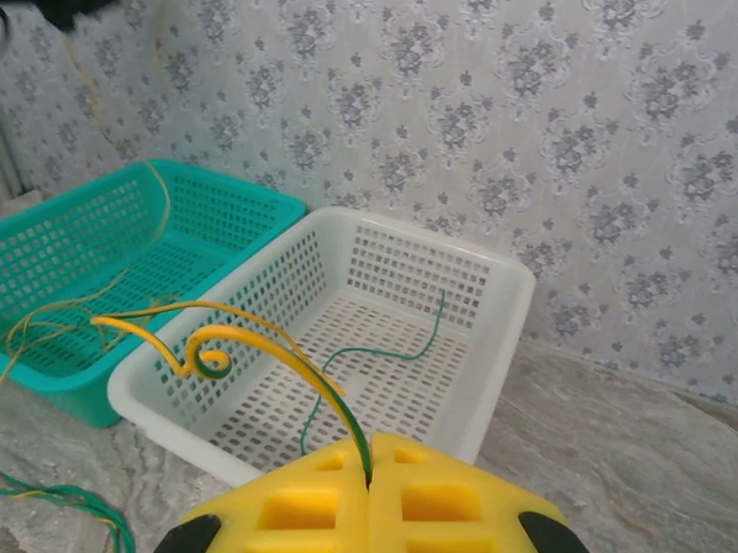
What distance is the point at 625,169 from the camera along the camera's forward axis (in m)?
0.457

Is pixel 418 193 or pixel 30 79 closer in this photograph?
pixel 418 193

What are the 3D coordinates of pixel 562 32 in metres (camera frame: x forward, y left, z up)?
(0.418, -0.168, 0.212)

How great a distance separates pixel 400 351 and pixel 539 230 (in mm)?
200

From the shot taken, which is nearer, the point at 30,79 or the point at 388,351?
the point at 388,351

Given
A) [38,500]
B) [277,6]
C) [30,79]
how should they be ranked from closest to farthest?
[38,500] < [277,6] < [30,79]

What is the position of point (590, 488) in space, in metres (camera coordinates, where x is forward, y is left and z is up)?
(0.425, -0.196, -0.187)

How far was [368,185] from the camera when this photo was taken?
1.869 ft

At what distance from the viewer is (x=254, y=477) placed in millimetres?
297

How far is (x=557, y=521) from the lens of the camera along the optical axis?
0.062m

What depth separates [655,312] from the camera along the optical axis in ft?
1.705

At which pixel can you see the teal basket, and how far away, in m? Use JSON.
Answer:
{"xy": [40, 246], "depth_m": 0.539}

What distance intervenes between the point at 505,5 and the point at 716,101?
0.195 m

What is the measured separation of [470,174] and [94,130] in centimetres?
54.6

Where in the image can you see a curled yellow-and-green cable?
(238, 336)

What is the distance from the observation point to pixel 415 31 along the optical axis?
462 mm

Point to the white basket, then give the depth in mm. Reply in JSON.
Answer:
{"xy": [509, 303], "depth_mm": 502}

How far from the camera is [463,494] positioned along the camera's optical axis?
0.070m

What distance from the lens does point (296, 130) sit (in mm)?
566

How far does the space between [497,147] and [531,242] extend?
0.368 feet
